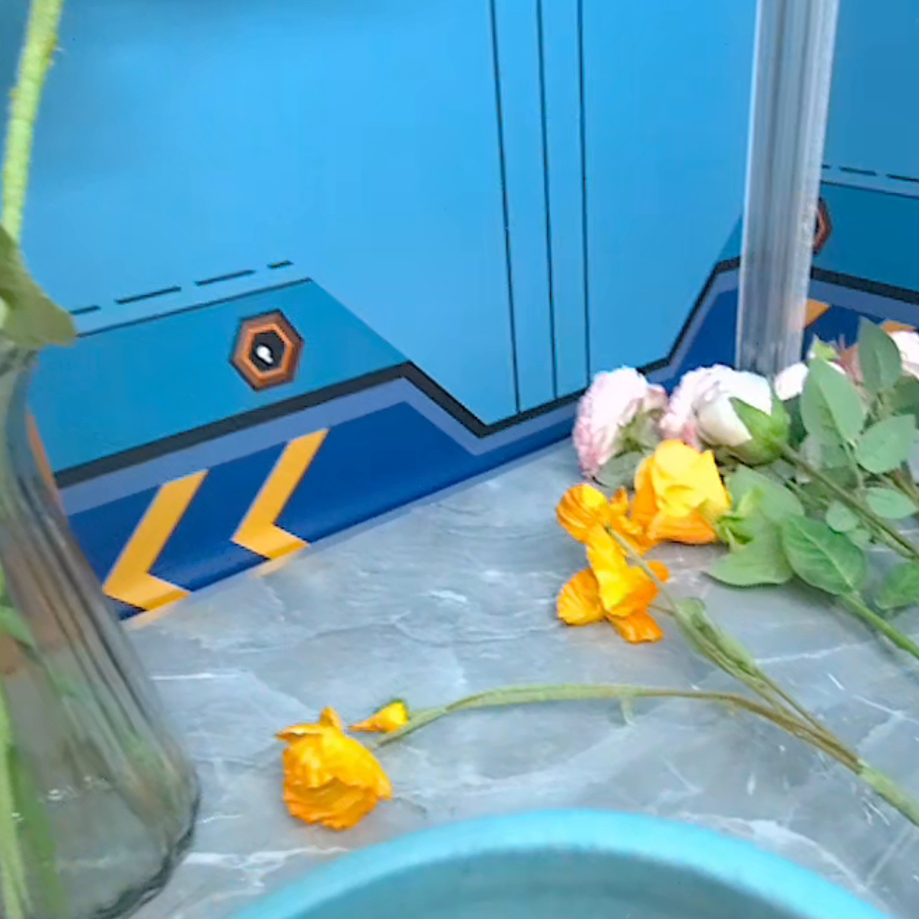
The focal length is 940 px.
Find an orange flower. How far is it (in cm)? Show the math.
Pixel: (337, 784)
Edges: (286, 728), (361, 819)
Apparent span = sqrt((361 - 286)^2 + (819 - 728)^2) = 118 px
Actual span ≈ 5.1 cm
Depth = focal length * actual span / apparent span = 940 * 5.1 / 118 = 40.6 cm
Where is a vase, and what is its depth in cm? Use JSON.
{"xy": [39, 777], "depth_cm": 34.4}
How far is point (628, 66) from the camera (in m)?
0.670
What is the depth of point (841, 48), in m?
0.724
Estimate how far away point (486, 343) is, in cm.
67.7
